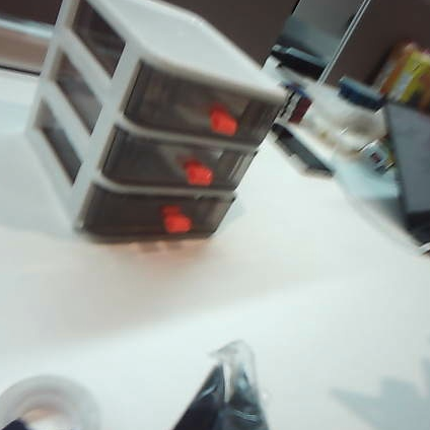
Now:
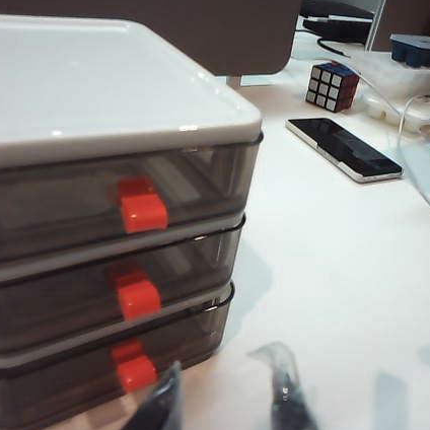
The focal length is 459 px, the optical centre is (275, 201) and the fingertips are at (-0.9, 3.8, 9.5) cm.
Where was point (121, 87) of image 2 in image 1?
[211, 54]
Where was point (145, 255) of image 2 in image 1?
[204, 152]
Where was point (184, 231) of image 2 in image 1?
[229, 145]
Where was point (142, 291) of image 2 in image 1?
[202, 171]
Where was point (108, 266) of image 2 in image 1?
[181, 153]
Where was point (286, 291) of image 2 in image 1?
[253, 219]
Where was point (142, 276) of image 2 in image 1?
[201, 163]
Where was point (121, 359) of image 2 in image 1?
[168, 214]
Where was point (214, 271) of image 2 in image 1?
[231, 178]
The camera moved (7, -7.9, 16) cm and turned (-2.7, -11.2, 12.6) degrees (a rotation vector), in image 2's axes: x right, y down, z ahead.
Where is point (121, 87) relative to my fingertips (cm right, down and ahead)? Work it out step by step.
Match in image 1: (211, 54)
Lens distortion: small
With the camera's turn undone = (211, 54) rotated by (2.7, 11.2, -12.6) degrees = (267, 40)
Shift in x = 267 − 121 = 146 px
Pixels from centre = 267 − 275 = -8 px
Depth = (focal length × move right − pixels from centre × move ahead) ÷ shift = (459 × 7 − (-8) × 16) ÷ 146 = (3213 − (-128)) ÷ 146 = 3341 ÷ 146 = 22.9 cm
Right of the camera = (x − centre x) × depth ÷ focal length = (121 − 275) × 22.9 ÷ 459 = -7.7 cm
Down from the camera = (y − centre y) × depth ÷ focal length = (87 − 201) × 22.9 ÷ 459 = -5.7 cm
From the fingertips = (right, down, depth) − fingertips = (-7.7, -5.7, 22.9) − (-0.9, 3.8, 9.5) = (-6.8, -9.5, 13.4) cm
Would closing now pinch that exact spot? no
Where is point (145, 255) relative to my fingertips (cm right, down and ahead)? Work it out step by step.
Match in image 1: (204, 152)
Lens distortion: small
With the camera's turn undone = (204, 152) rotated by (2.7, 11.2, -12.6) degrees = (282, 138)
Shift in x = 282 − 145 = 137 px
Pixels from centre = 282 − 275 = 7 px
Depth = (focal length × move right − pixels from centre × move ahead) ÷ shift = (459 × 7 − 7 × 16) ÷ 137 = (3213 − 112) ÷ 137 = 3101 ÷ 137 = 22.6 cm
Right of the camera = (x − centre x) × depth ÷ focal length = (145 − 275) × 22.6 ÷ 459 = -6.4 cm
Down from the camera = (y − centre y) × depth ÷ focal length = (255 − 201) × 22.6 ÷ 459 = 2.7 cm
From the fingertips = (right, down, depth) − fingertips = (-6.4, 2.7, 22.6) − (-0.9, 3.8, 9.5) = (-5.5, -1.1, 13.1) cm
Would closing now pinch that exact spot? no
